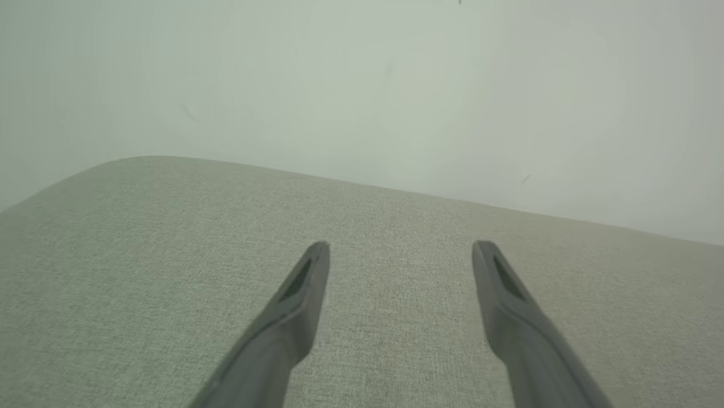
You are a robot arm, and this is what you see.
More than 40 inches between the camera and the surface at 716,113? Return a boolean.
false
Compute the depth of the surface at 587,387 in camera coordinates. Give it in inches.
2.2
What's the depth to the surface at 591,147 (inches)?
22.8
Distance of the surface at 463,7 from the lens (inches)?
20.6
